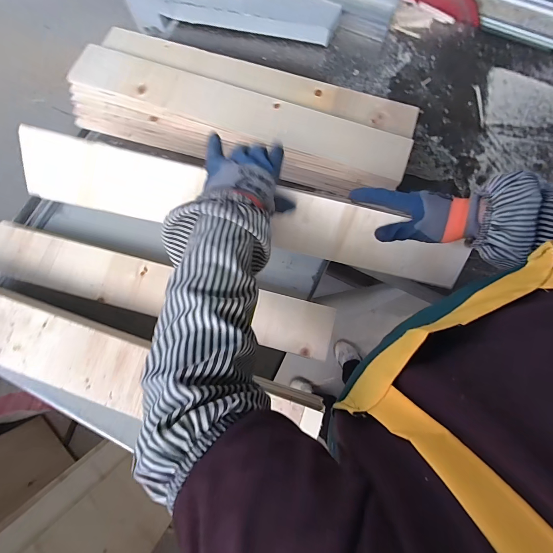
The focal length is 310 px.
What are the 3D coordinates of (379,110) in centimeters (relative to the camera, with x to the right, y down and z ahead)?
(20.2, -32.5, 60.2)

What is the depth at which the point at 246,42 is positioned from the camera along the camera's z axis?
2.399ft

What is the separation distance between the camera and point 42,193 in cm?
46.5

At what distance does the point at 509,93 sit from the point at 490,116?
0.234 feet

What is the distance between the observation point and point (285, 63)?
2.386 ft

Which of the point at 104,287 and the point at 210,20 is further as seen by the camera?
the point at 210,20

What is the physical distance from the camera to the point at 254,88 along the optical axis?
1.961 ft

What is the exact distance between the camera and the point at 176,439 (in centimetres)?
20.5

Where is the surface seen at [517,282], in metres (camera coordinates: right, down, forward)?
(0.215, 0.005, 0.273)

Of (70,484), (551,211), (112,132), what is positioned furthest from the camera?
(70,484)

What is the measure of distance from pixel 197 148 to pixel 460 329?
0.588 meters

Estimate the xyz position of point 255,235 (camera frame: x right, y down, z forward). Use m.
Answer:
(-0.022, -0.044, 0.332)

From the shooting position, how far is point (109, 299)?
0.544m

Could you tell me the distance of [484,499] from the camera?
0.135 m

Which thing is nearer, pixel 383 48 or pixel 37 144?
pixel 37 144

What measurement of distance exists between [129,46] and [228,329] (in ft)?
2.270

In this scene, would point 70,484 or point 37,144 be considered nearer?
point 37,144

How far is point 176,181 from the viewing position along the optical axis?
0.443m

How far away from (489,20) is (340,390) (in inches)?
49.61

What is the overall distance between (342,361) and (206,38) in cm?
117.6

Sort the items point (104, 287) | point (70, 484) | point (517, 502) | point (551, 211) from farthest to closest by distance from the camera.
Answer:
point (70, 484), point (104, 287), point (551, 211), point (517, 502)

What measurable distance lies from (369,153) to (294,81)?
226 mm

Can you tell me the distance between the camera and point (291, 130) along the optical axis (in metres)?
0.560
